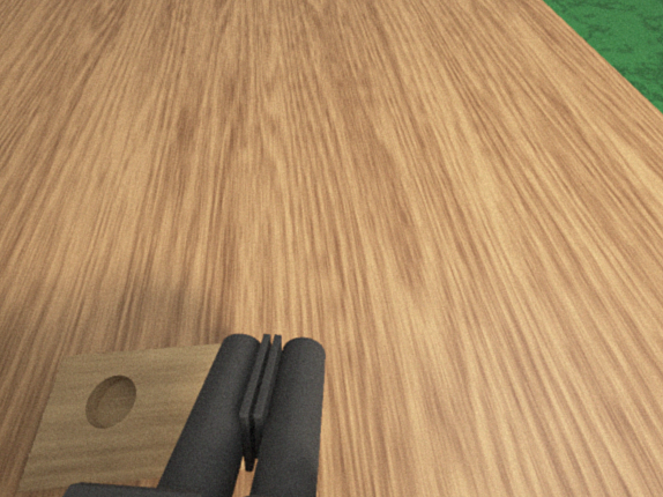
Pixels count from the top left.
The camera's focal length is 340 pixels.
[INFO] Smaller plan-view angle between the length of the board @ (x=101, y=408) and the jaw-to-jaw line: 8°
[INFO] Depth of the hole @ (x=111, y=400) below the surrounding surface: 0.008 m
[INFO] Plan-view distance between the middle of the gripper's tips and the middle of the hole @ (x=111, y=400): 0.063 m
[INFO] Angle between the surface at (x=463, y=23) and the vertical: 90°
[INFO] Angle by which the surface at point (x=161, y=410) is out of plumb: 90°
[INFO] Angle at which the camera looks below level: 60°
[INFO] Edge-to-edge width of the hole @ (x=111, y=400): 0.018 m
